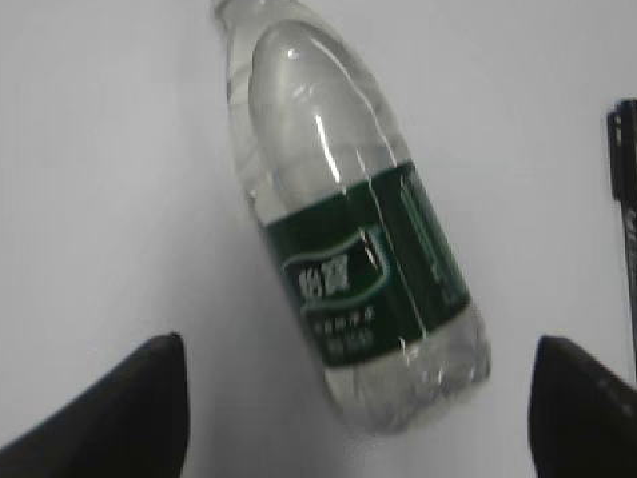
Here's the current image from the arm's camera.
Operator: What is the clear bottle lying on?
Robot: The clear bottle is lying on a pale, plain surface.
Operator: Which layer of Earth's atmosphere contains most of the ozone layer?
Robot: The stratosphere
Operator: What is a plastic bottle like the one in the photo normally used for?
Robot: Holding drinks such as water
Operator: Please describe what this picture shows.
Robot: A clear plastic bottle with a dark green label lies on a pale surface, with part of a black pen-like object at the right edge and dark gripper fingers in the lower corners.
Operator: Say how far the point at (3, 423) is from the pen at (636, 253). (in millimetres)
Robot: ~258 millimetres
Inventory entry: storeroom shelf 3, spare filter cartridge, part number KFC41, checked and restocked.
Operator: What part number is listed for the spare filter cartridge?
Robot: KFC41
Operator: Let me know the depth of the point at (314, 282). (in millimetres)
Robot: ~220 millimetres
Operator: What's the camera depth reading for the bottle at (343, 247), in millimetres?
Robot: ~212 millimetres
